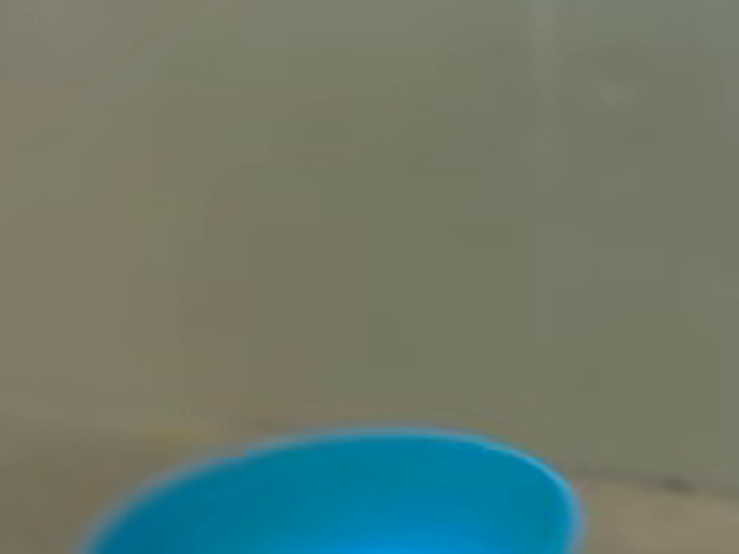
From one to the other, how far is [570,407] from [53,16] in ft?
1.390

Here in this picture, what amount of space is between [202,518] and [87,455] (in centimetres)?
34.6

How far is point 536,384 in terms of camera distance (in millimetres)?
690

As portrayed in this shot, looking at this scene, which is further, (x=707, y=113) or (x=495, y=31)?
(x=495, y=31)

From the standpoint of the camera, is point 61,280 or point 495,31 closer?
point 495,31

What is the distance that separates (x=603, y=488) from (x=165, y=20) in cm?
39.1

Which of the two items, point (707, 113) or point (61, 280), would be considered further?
point (61, 280)

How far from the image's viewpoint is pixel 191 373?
0.836 metres

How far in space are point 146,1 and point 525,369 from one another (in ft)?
1.076

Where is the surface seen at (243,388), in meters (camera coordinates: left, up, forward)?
(0.083, -0.076, 0.813)

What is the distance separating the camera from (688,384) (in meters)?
0.639

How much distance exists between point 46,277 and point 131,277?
0.264ft

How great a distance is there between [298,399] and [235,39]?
0.227 metres

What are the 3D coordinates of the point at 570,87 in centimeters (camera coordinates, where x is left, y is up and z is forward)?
(-10.6, 9.8, 63.9)

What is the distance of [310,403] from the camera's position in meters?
0.785

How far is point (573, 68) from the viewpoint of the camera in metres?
0.635

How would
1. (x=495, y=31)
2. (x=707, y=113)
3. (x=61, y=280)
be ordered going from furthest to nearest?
(x=61, y=280)
(x=495, y=31)
(x=707, y=113)

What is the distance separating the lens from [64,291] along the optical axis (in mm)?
883

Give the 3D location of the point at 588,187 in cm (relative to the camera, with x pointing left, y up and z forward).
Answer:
(-11.8, 4.7, 64.6)

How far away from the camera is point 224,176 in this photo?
778mm

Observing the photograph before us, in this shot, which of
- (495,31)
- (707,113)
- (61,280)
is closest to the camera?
(707,113)

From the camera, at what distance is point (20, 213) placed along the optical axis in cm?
89.0

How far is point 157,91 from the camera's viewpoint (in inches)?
31.18
